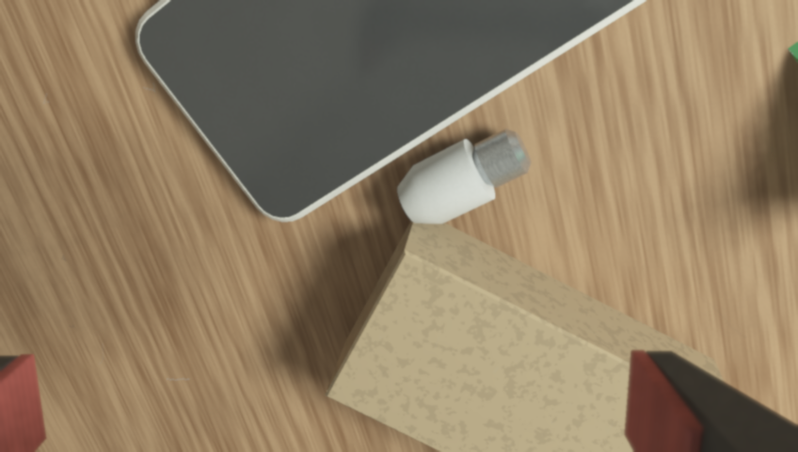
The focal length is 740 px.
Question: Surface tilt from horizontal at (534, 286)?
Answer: 90 degrees

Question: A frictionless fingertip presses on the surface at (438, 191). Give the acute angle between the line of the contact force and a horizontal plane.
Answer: 78 degrees

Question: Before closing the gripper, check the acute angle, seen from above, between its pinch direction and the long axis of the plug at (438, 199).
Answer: 30 degrees

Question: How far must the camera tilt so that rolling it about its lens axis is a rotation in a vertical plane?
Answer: 66 degrees

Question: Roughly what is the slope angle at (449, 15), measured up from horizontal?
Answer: 0 degrees

